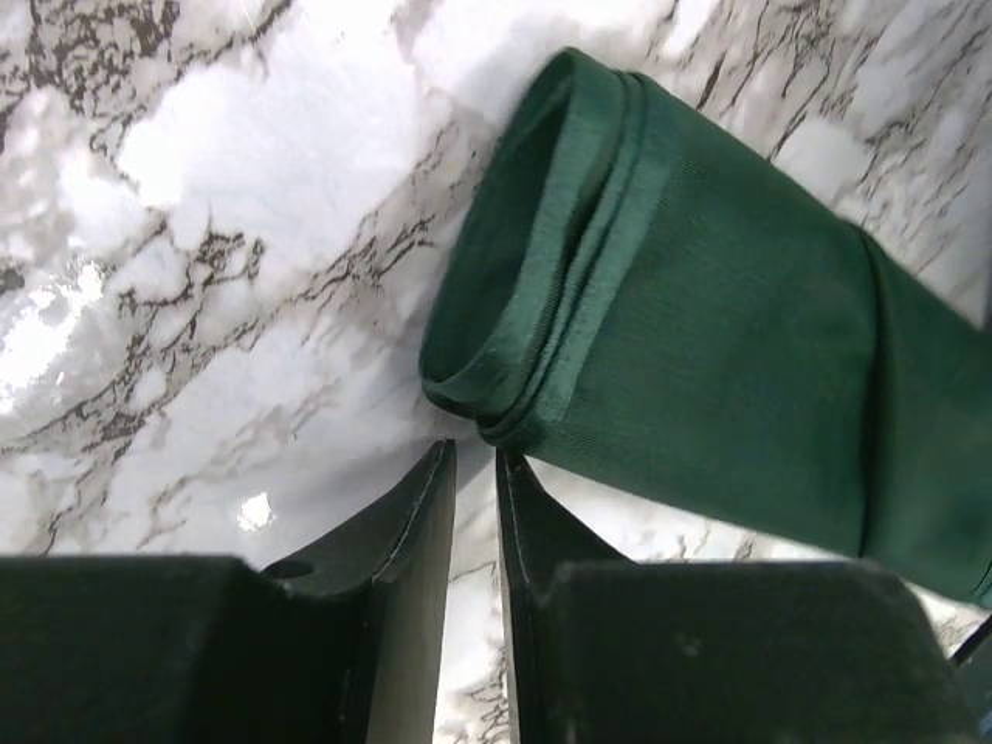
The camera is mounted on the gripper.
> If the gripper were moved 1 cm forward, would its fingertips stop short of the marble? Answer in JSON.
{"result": true}
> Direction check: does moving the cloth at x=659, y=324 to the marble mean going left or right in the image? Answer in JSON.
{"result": "left"}
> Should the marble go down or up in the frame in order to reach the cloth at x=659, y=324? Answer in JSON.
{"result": "down"}
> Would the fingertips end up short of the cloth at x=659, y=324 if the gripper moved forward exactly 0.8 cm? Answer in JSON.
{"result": true}
